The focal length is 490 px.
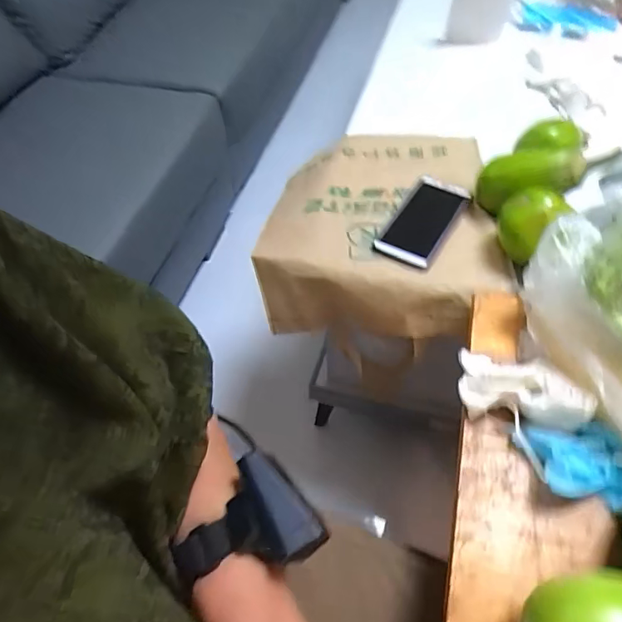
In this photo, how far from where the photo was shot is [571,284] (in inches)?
17.39

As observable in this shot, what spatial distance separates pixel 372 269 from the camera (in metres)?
0.60

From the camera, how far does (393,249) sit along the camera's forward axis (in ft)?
1.97

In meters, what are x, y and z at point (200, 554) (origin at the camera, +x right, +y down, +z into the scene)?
(-0.068, 0.149, 0.301)

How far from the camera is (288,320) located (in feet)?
2.13

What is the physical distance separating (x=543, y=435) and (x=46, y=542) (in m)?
0.38

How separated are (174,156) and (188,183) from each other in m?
0.07

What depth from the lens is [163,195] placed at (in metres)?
1.22

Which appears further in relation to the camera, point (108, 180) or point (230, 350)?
point (230, 350)

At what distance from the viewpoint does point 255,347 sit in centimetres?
140.0

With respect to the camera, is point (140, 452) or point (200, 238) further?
point (200, 238)

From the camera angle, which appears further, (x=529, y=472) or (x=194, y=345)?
(x=529, y=472)

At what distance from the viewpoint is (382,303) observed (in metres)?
0.58

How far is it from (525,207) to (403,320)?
0.597 ft

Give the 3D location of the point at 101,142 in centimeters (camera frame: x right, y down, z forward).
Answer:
(-49.0, -39.5, 114.9)

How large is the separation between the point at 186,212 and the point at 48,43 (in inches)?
19.29

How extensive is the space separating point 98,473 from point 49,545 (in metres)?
0.05

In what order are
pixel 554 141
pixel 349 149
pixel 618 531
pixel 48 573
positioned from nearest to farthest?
pixel 48 573
pixel 618 531
pixel 554 141
pixel 349 149

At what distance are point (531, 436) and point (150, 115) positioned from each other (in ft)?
3.57

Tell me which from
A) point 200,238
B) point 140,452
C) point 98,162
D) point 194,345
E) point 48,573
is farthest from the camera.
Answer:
point 200,238

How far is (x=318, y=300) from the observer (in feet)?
2.00

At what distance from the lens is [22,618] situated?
187mm

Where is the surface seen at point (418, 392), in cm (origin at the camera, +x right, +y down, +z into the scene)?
(18.7, 14.1, 85.3)
